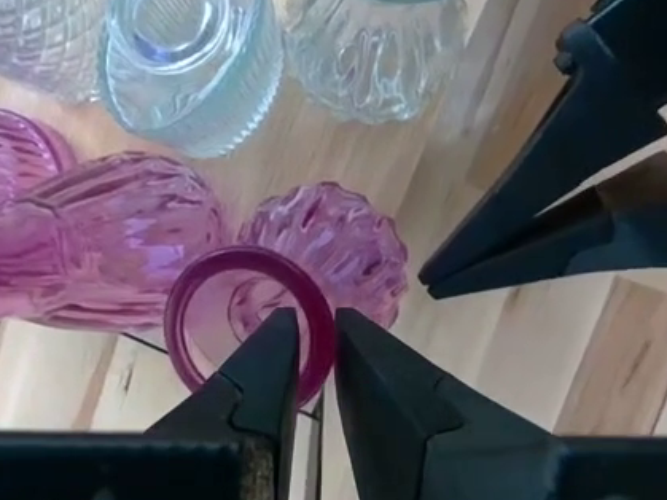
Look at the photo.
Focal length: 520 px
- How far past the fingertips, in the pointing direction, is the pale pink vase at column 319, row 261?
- 1.5 in.
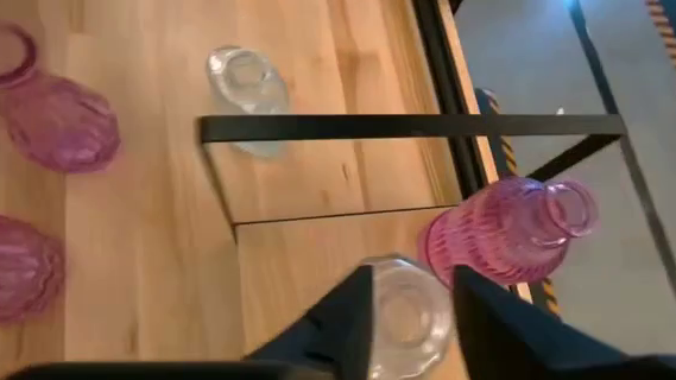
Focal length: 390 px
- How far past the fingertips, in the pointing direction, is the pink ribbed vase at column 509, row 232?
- 3.6 in.
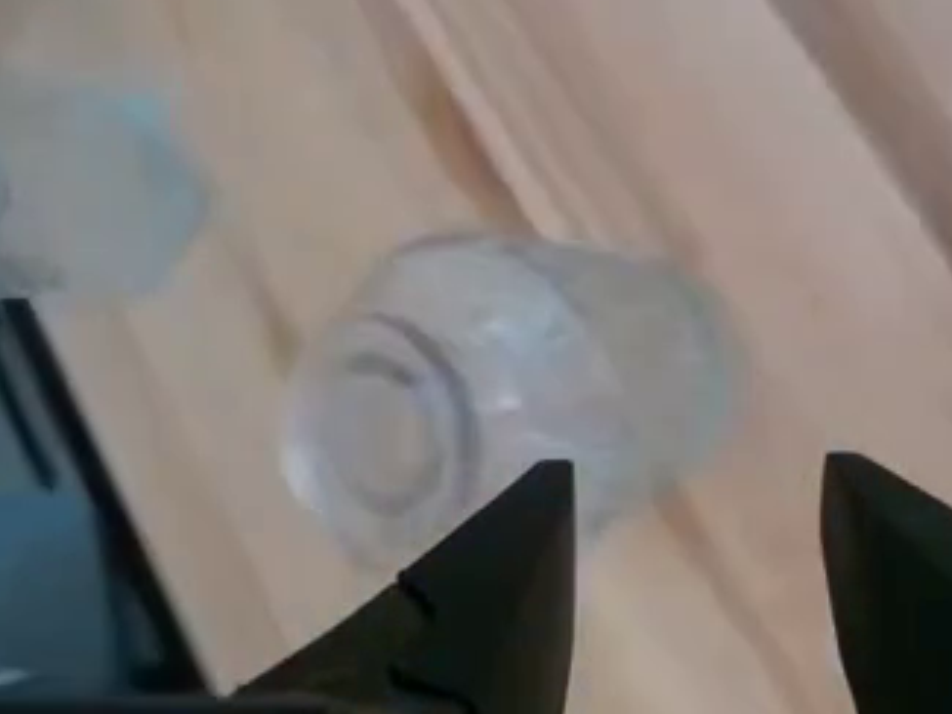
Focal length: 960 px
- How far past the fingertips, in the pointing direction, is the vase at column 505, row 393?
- 2.3 in.
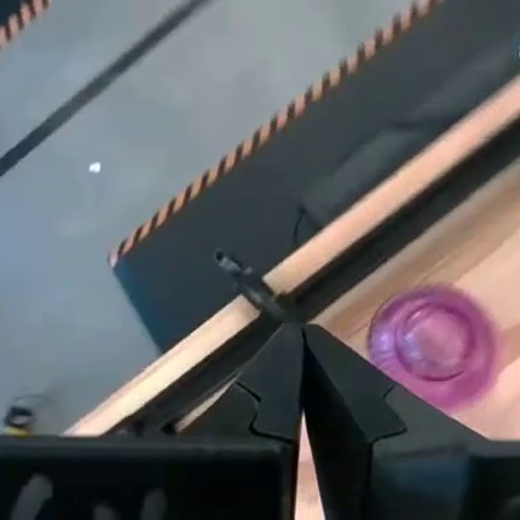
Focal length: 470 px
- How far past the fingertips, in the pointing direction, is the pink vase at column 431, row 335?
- 3.6 in.
